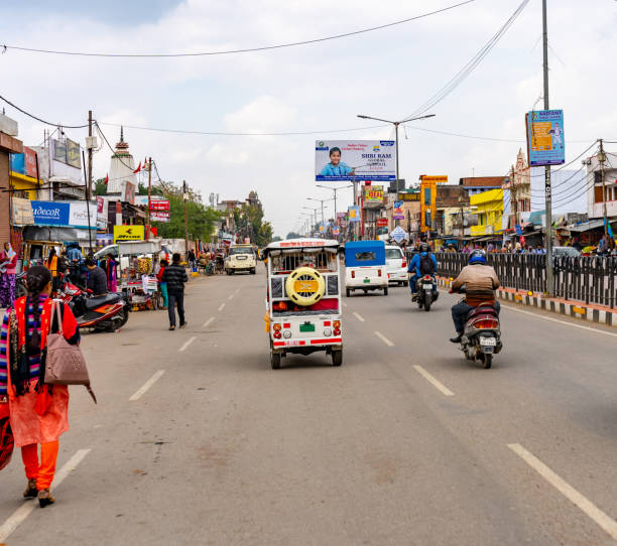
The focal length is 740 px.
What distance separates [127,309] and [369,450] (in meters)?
13.9

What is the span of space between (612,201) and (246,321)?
36.4m

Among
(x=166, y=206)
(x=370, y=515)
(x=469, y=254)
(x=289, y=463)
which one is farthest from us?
(x=166, y=206)

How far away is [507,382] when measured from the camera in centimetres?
984

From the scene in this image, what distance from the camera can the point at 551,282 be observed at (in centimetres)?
2238

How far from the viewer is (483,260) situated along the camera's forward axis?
470 inches

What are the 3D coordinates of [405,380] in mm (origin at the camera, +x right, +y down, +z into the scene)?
(1339, 1478, 10219)

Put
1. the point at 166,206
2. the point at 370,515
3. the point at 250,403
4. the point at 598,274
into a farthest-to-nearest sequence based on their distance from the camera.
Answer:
the point at 166,206 → the point at 598,274 → the point at 250,403 → the point at 370,515

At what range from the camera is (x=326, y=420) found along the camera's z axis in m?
7.85

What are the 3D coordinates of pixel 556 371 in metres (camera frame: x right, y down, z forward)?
(3.55, 1.41, 10.66)

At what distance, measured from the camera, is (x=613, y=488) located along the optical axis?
17.3ft

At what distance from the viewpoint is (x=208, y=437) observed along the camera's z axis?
7.21 m

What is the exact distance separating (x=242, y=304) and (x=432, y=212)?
32.2m

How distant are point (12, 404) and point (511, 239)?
200 ft

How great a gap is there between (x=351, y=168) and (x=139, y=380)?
47783 mm

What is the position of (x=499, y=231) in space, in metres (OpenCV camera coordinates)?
(17.50, -3.83, 68.00)

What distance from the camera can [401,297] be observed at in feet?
90.3

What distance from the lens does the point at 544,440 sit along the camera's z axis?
21.9 ft

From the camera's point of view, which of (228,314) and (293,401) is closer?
(293,401)

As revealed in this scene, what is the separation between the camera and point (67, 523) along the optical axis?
16.1ft

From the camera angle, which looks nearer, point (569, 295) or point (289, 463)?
point (289, 463)

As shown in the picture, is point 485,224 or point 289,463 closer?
point 289,463

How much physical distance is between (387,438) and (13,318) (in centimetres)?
349
